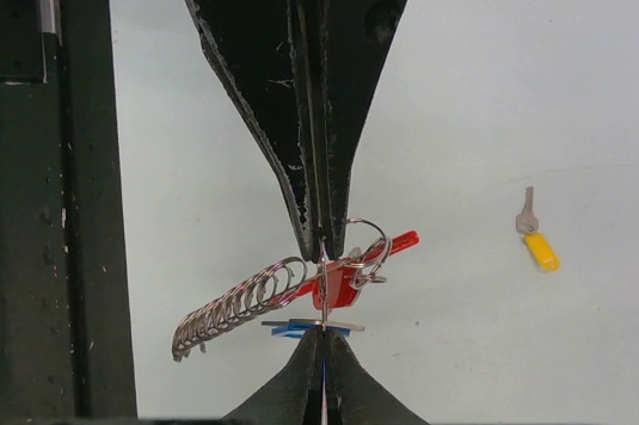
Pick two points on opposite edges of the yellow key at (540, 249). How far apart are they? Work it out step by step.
Real span: about 4.5 cm
Opposite edges: (529, 233), (555, 270)
Span in the image = sqrt((555 - 529)^2 + (270 - 233)^2) = 45 px
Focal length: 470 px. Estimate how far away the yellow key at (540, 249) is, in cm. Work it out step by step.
Depth = focal length * real span / span in the image = 470 * 4.5 / 45 = 47.0 cm
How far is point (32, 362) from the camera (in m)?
0.34
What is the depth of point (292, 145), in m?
0.12
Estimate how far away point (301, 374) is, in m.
0.10
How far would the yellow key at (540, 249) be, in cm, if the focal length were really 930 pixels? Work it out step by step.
Depth = focal length * real span / span in the image = 930 * 4.5 / 45 = 93.0 cm
